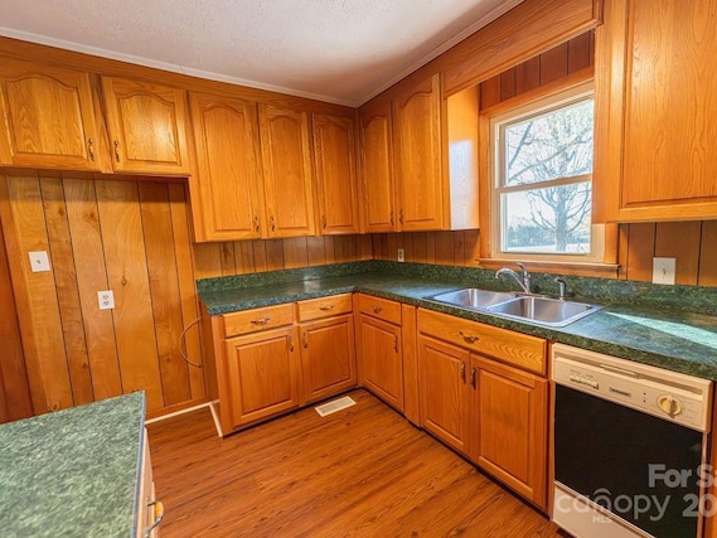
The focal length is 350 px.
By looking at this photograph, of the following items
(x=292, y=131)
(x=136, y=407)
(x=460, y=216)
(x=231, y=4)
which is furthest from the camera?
(x=292, y=131)

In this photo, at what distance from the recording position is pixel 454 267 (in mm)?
2496

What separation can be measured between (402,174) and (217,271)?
154cm

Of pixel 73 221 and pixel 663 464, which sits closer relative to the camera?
pixel 663 464

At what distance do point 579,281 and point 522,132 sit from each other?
0.98 meters

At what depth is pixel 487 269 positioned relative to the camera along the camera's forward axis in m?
2.26

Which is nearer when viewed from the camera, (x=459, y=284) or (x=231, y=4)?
(x=231, y=4)

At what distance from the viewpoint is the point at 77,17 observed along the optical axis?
1.67 m

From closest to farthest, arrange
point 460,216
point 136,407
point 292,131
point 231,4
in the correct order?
point 136,407, point 231,4, point 460,216, point 292,131

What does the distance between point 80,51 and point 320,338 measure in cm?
213

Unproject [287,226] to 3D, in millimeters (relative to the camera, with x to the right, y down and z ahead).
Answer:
(-523, -322, 2640)

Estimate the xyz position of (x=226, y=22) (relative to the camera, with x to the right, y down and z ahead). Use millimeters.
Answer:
(-642, -1208, 1733)

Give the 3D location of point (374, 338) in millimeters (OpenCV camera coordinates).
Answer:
(122, 489, 2442)

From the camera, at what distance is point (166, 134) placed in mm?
2188

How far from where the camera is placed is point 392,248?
10.3 feet

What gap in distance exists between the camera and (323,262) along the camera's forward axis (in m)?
3.12

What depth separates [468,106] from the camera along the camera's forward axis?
2.17 m

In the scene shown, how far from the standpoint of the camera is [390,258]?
10.4ft

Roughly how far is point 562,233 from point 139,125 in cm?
254

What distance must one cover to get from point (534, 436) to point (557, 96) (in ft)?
5.65

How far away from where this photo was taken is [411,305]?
6.77 feet

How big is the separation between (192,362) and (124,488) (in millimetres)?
2180

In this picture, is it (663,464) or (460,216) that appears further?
(460,216)
